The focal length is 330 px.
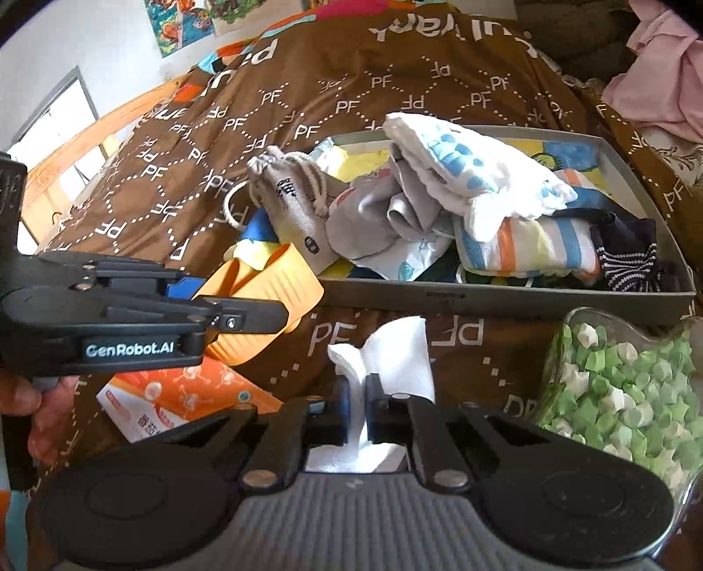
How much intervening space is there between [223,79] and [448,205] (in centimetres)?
59.7

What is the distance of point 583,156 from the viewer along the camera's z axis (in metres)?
0.28

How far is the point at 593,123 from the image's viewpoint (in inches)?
11.41

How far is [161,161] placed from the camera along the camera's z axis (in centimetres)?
38.3

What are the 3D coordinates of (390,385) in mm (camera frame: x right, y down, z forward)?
(15, 35, 138)

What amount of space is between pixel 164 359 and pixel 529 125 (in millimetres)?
454

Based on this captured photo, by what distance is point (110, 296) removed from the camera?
100 millimetres

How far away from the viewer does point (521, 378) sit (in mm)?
174

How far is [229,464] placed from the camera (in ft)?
0.20

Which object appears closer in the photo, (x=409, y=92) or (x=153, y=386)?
(x=153, y=386)

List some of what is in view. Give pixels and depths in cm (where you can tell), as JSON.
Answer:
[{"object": "tray", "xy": [483, 298], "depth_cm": 18.6}, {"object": "band", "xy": [263, 285]}, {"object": "white cloth", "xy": [386, 351], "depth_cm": 15.0}]

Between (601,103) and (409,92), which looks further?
(409,92)

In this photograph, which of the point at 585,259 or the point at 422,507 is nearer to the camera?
the point at 422,507

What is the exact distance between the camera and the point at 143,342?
9.7 cm

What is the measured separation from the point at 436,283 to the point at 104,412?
253mm

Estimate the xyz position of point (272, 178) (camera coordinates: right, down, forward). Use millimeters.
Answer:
(-75, -113, 270)

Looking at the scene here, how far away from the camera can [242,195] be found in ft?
1.15

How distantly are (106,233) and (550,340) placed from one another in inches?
17.68
